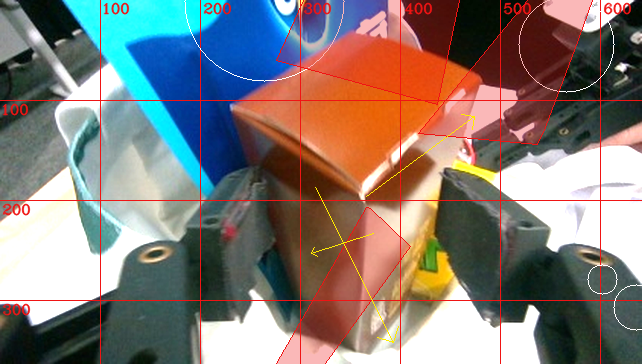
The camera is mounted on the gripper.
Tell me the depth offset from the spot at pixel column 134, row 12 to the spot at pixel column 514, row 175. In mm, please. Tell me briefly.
About 181 mm further away.
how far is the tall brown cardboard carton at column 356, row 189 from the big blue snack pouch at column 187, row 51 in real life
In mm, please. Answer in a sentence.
That's roughly 59 mm.
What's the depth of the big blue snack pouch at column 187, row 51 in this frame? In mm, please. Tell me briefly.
89 mm, roughly.
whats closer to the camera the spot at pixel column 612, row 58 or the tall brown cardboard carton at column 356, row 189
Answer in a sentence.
The tall brown cardboard carton at column 356, row 189 is closer to the camera.
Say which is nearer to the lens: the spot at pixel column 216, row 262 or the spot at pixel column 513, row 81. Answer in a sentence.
The spot at pixel column 216, row 262 is the nearer one.
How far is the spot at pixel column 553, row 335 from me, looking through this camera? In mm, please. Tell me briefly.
About 66 mm from the camera.
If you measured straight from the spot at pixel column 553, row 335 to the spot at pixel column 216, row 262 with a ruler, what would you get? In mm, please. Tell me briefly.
71 mm or so.
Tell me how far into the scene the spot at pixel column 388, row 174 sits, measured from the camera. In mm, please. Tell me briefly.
Somewhere near 92 mm.
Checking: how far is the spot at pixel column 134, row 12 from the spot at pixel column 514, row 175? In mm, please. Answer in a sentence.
I'd say 269 mm.
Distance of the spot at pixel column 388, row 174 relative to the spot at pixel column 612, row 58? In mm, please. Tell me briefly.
Estimated: 222 mm.
